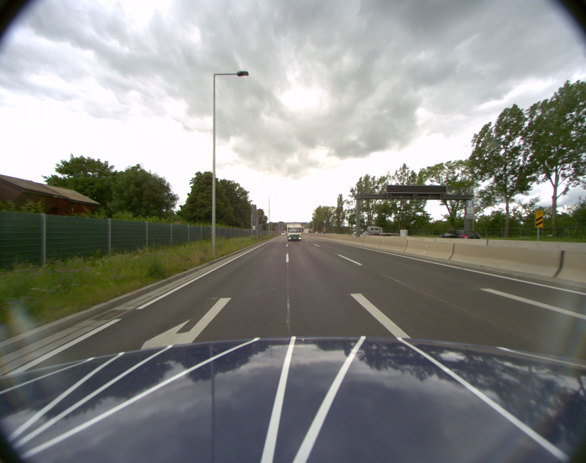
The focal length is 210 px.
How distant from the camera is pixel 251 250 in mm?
20061

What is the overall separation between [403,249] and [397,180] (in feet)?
153

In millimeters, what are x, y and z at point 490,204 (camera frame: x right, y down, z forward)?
(33325, -5035, 34957)

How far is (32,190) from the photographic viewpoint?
9.19 meters

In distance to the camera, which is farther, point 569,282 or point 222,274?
point 222,274

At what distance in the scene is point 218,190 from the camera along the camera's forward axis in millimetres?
39282

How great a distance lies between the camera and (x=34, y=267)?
6.74 meters

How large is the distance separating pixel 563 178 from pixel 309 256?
3130 cm

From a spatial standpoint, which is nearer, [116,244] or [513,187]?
[116,244]

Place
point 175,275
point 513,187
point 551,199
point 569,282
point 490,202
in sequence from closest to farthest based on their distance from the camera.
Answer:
point 569,282 < point 175,275 < point 551,199 < point 513,187 < point 490,202

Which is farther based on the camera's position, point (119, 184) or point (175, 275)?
point (119, 184)

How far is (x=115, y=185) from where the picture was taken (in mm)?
20938

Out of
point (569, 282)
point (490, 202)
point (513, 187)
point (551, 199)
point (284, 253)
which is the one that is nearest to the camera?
point (569, 282)

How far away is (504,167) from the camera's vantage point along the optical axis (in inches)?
1077

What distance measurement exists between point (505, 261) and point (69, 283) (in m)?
12.6

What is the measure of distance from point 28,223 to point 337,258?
12821mm

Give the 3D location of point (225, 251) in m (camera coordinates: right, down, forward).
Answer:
(-5.17, 1.35, 15.43)

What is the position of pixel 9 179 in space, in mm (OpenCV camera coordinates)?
(-12743, -2406, 9204)

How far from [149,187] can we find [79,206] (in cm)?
1175

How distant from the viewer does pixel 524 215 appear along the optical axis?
98.5 ft

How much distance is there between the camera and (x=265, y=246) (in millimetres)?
24667

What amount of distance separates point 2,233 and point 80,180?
22.1 m

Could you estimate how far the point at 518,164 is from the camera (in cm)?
2668
